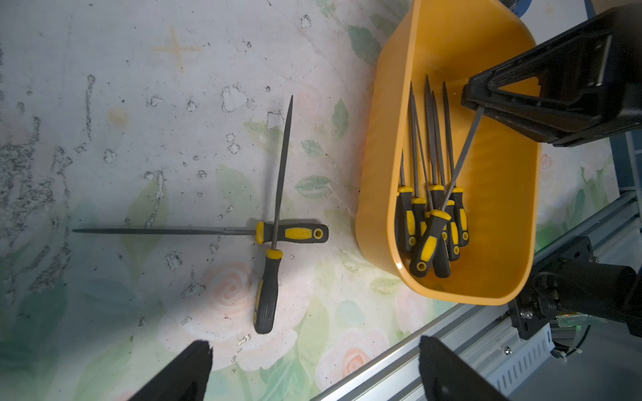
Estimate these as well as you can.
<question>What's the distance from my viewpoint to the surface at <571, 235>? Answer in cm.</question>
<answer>Roughly 33.2 centimetres.</answer>
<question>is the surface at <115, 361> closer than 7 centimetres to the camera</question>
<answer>No.</answer>
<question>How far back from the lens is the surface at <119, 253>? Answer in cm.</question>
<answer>Roughly 15.1 centimetres.</answer>
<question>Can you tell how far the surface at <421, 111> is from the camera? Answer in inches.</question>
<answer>Roughly 9.3 inches.</answer>
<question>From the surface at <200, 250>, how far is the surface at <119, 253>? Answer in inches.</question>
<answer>Roughly 1.9 inches.</answer>
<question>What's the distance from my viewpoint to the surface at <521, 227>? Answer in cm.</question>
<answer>Roughly 20.4 centimetres.</answer>
